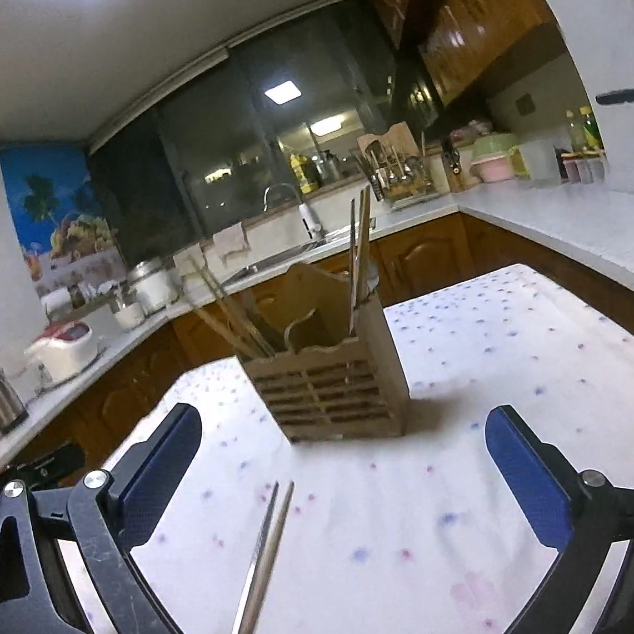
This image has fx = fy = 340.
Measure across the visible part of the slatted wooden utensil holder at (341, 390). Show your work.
Actual size ≈ 17.9 cm
Edge pixels: (319, 269), (328, 439)
Apparent size = √((328 − 319)² + (439 − 269)²) = 170 px
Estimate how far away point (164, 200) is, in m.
2.04
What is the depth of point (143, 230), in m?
2.12
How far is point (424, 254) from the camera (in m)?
1.30
